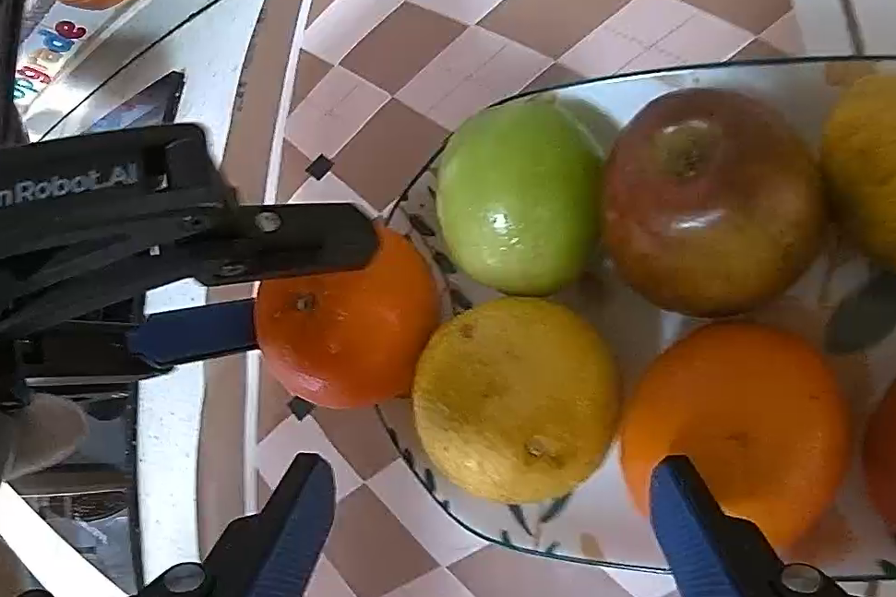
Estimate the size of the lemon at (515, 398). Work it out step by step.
Physical size ≈ 5.5 cm
Endpoints: (515, 298), (515, 503)
Apparent size = 503 - 298 = 205 px
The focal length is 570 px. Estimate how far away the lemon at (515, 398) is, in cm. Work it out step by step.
Distance = focal length × physical size / apparent size = 570 × 5.5 / 205 = 15.3 cm
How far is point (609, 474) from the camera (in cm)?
18.2
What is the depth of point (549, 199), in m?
0.155
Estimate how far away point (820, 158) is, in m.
0.133
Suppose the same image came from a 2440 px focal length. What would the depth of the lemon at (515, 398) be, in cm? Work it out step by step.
Distance = focal length × physical size / apparent size = 2440 × 5.5 / 205 = 65.5 cm
